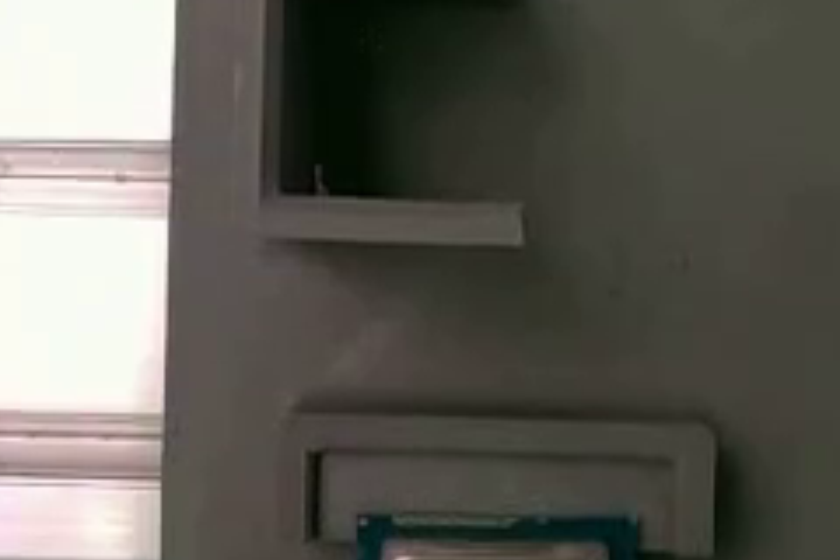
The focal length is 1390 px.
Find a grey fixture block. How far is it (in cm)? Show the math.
Pixel: (355, 463)
Endpoints: (289, 477), (712, 488)
Apparent size = sqrt((712 - 289)^2 + (488 - 477)^2) = 423 px
True size ≈ 5.6 cm
Depth = focal length * true size / apparent size = 1390 * 5.6 / 423 = 18.4 cm
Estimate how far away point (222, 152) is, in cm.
19.7
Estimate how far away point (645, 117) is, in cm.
19.6
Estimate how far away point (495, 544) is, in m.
0.183
